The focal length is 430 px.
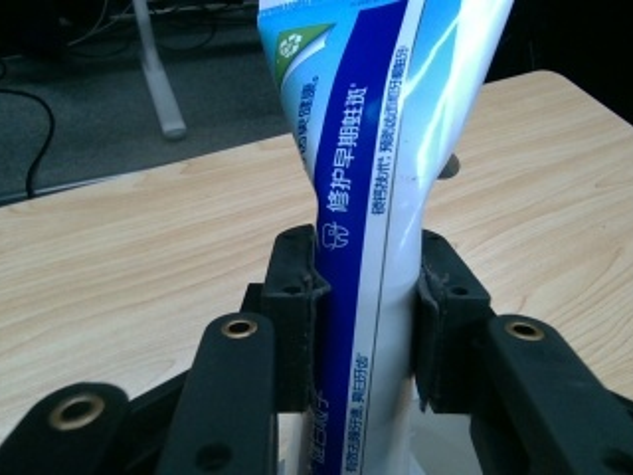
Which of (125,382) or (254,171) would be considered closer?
(125,382)

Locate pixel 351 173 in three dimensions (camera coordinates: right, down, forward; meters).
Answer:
(0.007, -0.012, 0.082)

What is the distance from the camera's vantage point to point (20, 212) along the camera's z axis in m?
0.322

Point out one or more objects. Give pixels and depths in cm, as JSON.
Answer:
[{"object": "tube", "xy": [380, 169], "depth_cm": 8.0}]

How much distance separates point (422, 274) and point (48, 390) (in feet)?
0.842

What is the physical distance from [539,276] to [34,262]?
375 mm

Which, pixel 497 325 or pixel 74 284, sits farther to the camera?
pixel 74 284

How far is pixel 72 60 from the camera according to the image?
1.464 m

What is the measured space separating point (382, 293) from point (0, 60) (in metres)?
1.812

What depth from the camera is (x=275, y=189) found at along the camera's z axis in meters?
0.363

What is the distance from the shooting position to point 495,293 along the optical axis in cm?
32.1

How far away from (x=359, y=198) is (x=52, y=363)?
10.24 inches

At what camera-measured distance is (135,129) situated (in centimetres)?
129.5

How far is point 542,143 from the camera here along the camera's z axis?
435mm

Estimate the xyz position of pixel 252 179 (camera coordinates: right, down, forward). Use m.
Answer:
(-0.055, -0.050, 0.367)

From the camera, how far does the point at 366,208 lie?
0.081 metres

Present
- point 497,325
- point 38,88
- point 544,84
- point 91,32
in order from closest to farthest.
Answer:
1. point 497,325
2. point 544,84
3. point 38,88
4. point 91,32

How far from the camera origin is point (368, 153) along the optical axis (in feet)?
0.265
